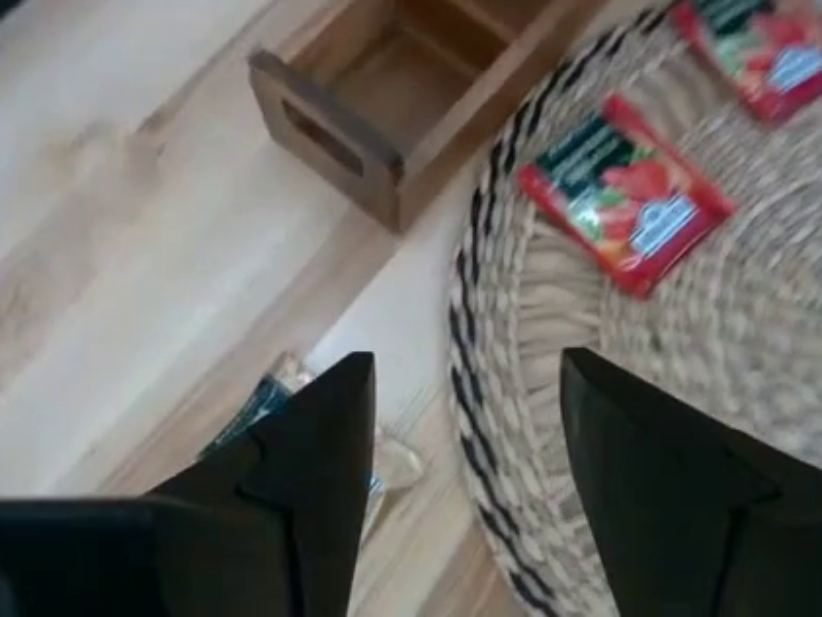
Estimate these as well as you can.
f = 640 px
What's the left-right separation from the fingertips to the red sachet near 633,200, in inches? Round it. Right by 3in
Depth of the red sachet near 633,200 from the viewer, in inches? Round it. Approximately 11in
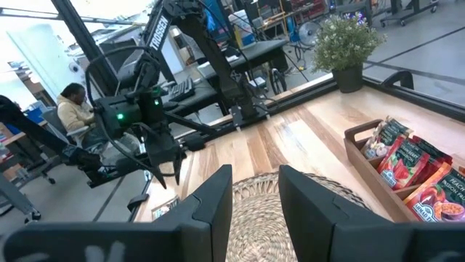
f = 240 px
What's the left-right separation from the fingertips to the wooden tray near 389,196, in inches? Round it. Right by 8in
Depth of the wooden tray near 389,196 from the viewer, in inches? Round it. Approximately 12in
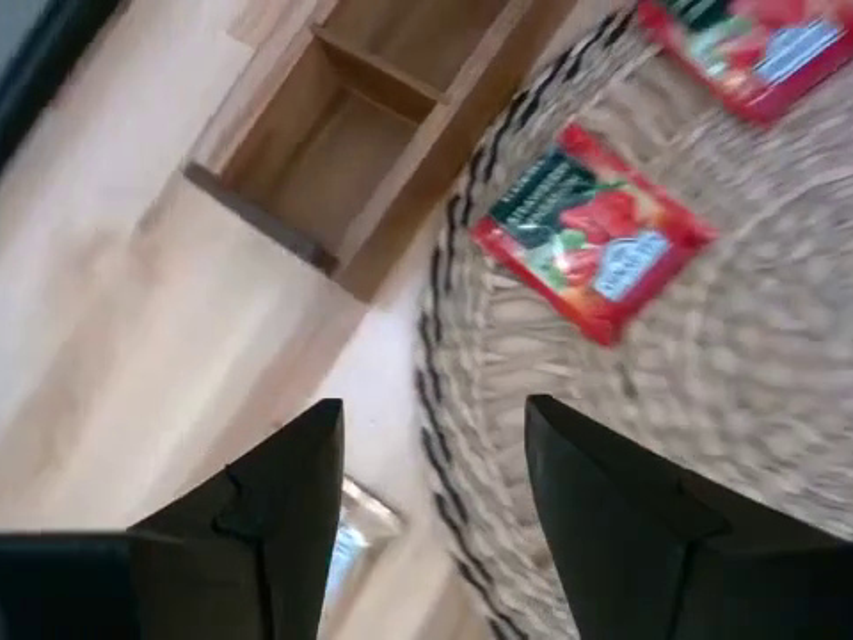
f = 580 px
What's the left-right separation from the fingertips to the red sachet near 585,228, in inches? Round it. Right by 3in
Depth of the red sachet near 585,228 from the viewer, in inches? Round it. Approximately 9in
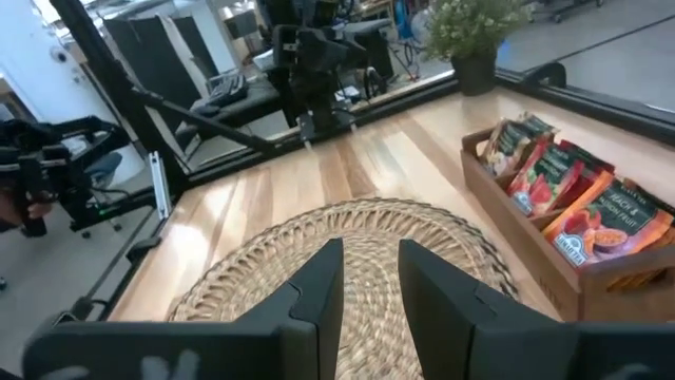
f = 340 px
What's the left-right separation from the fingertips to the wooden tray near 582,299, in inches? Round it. Right by 6in
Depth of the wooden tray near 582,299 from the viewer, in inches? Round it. Approximately 9in
